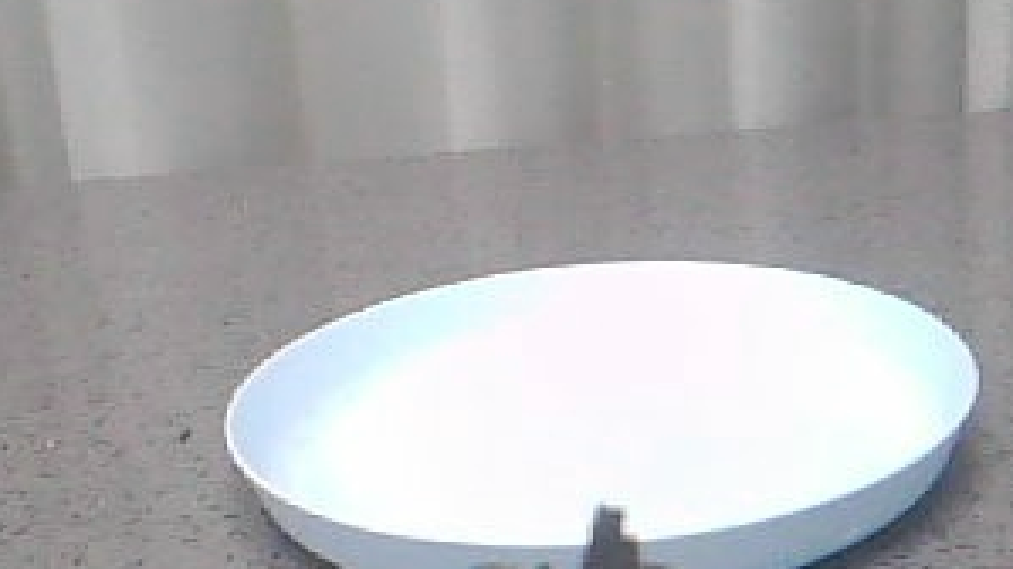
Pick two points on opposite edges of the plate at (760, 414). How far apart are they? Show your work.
Physical size ≈ 17.5 cm
Opposite edges: (228, 432), (963, 422)
Apparent size = √((963 − 228)² + (432 − 422)²) = 735 px
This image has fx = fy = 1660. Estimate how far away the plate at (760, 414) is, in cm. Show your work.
Depth = focal length × physical size / apparent size = 1660 × 17.5 / 735 = 39.5 cm
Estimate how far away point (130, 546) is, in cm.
38.9
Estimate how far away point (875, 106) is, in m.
0.772
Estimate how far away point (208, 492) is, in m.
0.416
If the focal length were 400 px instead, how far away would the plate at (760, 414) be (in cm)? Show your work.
Depth = focal length × physical size / apparent size = 400 × 17.5 / 735 = 9.5 cm
